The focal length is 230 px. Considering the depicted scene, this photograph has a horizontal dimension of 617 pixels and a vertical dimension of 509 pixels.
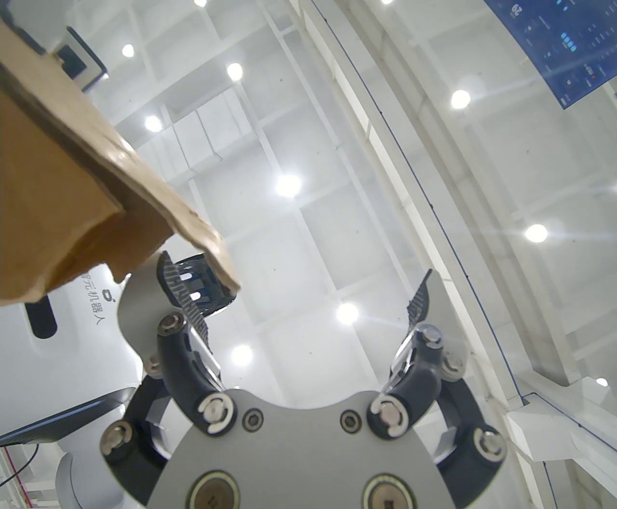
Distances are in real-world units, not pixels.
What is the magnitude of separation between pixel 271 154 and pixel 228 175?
3.886 ft

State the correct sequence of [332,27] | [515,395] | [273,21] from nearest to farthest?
1. [515,395]
2. [332,27]
3. [273,21]

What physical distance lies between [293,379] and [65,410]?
5823mm

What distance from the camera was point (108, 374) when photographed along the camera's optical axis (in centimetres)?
30.0

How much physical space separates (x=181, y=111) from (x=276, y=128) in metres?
2.719

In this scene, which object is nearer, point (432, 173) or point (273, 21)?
point (432, 173)

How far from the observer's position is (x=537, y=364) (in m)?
4.057

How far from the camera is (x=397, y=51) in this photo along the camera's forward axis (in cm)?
399.6

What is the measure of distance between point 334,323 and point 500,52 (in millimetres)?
6299

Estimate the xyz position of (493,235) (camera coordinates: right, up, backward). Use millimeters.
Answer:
(3435, 438, -3954)

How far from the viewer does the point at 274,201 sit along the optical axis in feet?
17.639

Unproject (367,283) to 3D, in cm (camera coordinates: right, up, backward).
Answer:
(143.4, -48.8, -496.9)

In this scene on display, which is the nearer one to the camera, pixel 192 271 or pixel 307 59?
pixel 192 271

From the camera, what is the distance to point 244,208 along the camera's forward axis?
5490 mm

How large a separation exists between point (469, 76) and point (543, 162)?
2080mm

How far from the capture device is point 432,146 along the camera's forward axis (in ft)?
14.065

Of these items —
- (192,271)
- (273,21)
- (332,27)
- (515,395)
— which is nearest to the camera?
(192,271)

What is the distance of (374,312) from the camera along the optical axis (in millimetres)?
5128

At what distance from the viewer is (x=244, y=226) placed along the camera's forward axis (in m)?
5.510

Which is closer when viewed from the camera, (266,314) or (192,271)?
(192,271)

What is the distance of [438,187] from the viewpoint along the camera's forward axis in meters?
4.265

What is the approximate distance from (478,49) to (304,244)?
5041 mm

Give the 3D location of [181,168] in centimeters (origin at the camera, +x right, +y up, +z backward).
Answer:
(-294.3, 225.5, -557.6)
